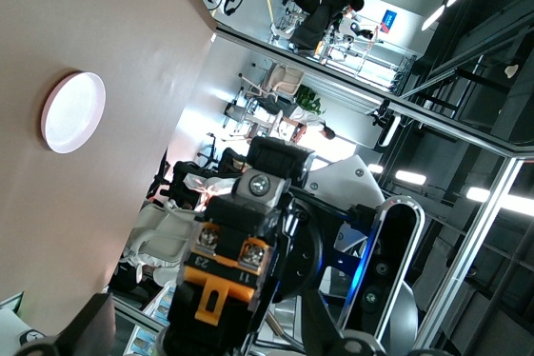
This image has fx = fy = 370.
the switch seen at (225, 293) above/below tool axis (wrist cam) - Up: 2.4 centimetres
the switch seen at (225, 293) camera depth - 11.9 centimetres
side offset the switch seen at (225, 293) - Right: 0.8 centimetres
